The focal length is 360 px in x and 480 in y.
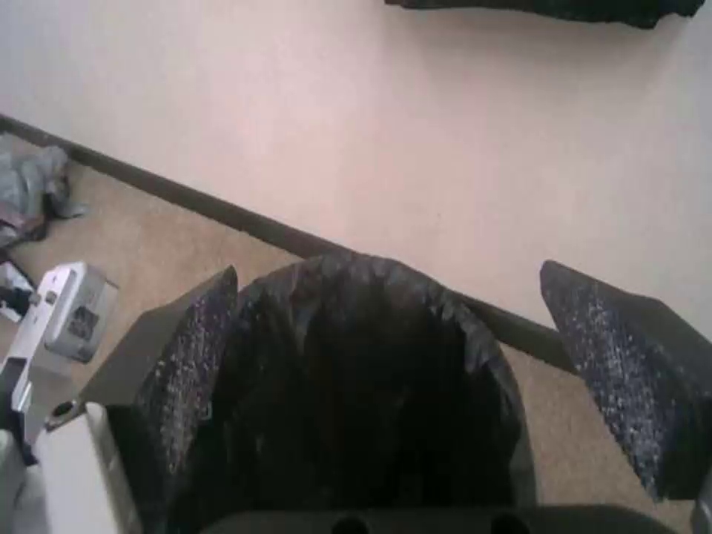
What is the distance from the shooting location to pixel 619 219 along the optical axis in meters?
0.45

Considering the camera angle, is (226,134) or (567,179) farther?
(226,134)

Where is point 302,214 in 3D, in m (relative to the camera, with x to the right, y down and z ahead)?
(-0.114, -0.079, 0.733)

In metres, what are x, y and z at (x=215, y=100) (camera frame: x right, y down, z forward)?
(-0.265, -0.231, 0.666)

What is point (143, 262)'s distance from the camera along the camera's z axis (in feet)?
2.63

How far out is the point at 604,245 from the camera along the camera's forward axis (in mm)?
476

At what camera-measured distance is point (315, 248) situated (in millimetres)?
746

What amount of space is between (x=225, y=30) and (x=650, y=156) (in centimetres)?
59.4

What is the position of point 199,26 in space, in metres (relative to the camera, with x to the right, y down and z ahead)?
(-0.260, -0.295, 0.586)

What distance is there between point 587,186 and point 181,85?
69.2cm

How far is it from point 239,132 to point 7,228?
2.025 feet

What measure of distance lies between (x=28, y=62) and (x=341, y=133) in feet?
3.02

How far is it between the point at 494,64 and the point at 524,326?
34.6cm

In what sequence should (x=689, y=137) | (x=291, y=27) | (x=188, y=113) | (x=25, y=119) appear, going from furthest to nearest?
(x=25, y=119) > (x=188, y=113) > (x=291, y=27) > (x=689, y=137)

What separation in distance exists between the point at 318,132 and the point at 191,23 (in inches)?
9.77

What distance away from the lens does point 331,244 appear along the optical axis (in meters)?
0.72

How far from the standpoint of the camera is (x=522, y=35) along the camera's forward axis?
1.297 feet

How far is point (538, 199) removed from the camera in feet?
1.59

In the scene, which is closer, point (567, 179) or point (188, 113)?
point (567, 179)

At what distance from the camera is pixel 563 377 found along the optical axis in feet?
2.13

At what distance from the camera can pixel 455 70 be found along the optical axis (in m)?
0.45

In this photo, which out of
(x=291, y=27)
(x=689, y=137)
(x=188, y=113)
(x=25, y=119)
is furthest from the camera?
(x=25, y=119)

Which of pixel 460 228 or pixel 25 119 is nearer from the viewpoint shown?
pixel 460 228
